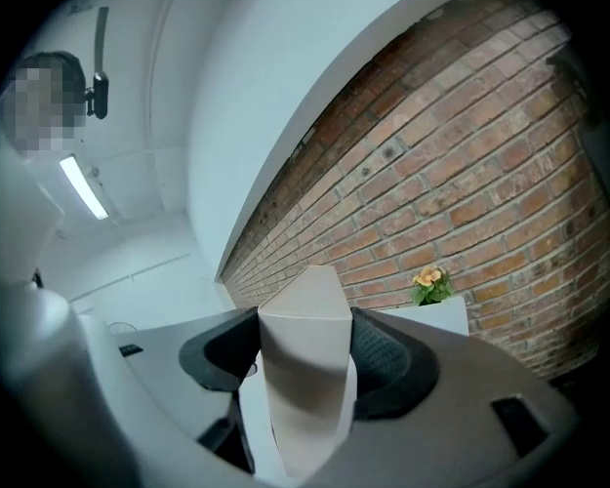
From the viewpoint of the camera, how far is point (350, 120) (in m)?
0.355

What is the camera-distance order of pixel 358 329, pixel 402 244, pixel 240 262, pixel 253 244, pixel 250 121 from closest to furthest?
1. pixel 358 329
2. pixel 402 244
3. pixel 250 121
4. pixel 253 244
5. pixel 240 262

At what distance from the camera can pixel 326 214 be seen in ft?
1.771

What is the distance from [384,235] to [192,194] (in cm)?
220.1

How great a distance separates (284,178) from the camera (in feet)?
2.047

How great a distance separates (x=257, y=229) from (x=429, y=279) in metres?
0.918

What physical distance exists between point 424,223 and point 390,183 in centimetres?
14.0

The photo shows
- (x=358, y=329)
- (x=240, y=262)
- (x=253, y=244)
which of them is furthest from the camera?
(x=240, y=262)

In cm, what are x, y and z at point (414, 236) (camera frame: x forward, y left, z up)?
(35.7, -30.5, 1.9)

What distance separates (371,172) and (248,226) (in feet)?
2.920

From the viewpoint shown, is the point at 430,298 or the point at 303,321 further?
the point at 430,298

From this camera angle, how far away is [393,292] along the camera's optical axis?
44.6 cm

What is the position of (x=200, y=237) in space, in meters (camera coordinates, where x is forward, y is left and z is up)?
(2.013, 1.618, 0.088)

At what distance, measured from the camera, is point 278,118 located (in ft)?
1.185

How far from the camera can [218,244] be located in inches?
50.68

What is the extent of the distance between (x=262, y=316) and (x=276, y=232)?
2.413ft

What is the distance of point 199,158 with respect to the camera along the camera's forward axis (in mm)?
1030

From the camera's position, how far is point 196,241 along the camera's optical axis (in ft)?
8.438

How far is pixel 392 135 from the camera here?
11.88 inches

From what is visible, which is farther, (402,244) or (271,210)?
(271,210)

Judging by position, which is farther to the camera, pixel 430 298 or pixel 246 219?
pixel 246 219

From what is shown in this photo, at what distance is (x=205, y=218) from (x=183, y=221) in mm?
1990

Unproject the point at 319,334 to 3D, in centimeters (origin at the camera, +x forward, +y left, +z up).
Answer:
(7.9, -0.8, -5.3)
